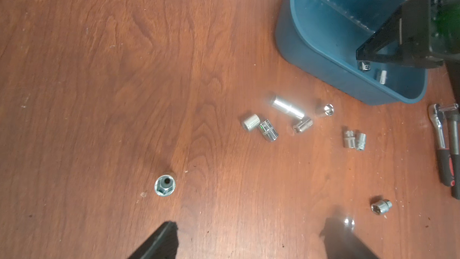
how far ahead of the gripper tips is the ratchet handle at (443, 152) along its axis About 22.8 cm.
Give the distance from the end effector fingertips to the small socket at (305, 123). About 18.6 cm.
In the left-right direction, how far is the ratchet handle at (443, 152) from the fingers? 36.5 cm to the right.
